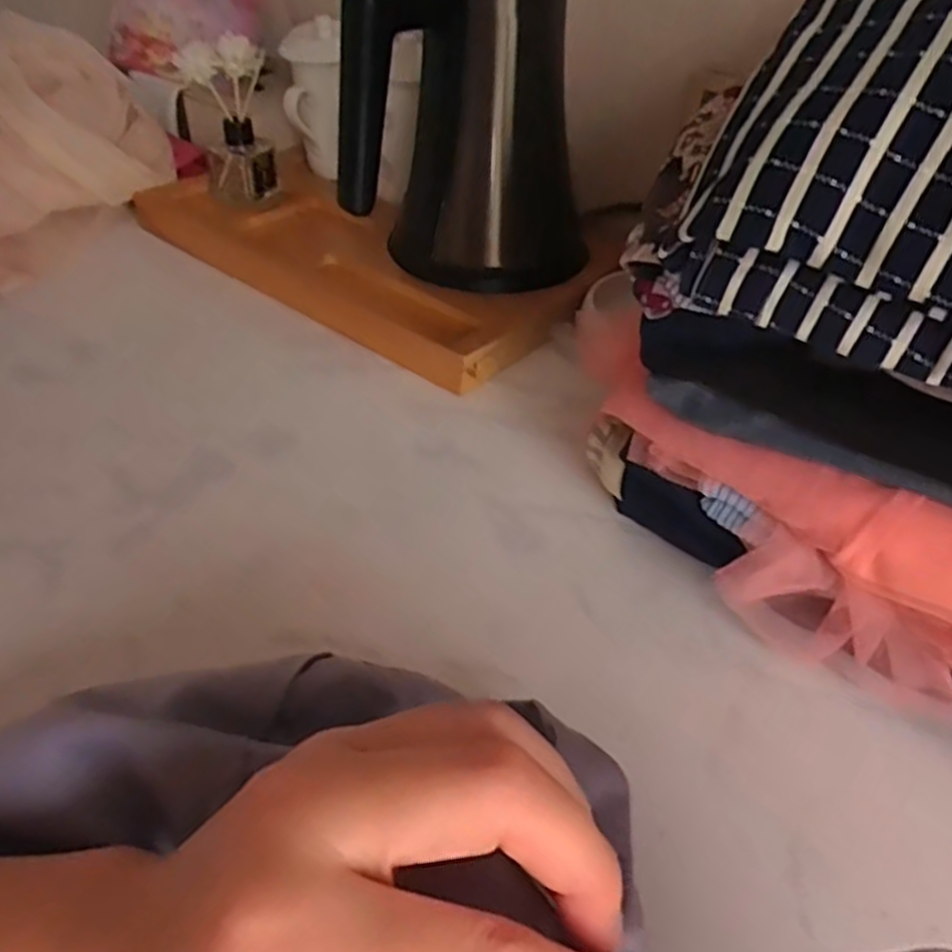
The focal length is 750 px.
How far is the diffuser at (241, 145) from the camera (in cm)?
63.9
